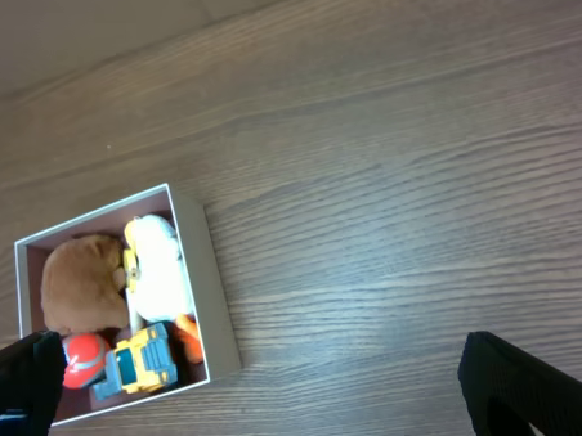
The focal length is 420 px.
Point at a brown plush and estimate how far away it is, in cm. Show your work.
Pixel: (84, 275)
Edges: (78, 238), (87, 330)
Size in the image = √((87 − 78)² + (330 − 238)²) = 92 px
Real size ≈ 9.8 cm
Distance = focal length × real size / size in the image = 420 × 9.8 / 92 = 44.7 cm
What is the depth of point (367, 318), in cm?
41.5
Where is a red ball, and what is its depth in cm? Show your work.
Pixel: (84, 346)
Edges: (86, 333), (86, 386)
Size in the image = 386 − 333 = 53 px
Real size ≈ 5.2 cm
Distance = focal length × real size / size in the image = 420 × 5.2 / 53 = 41.2 cm
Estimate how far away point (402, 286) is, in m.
0.41
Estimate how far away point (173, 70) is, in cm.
57.2
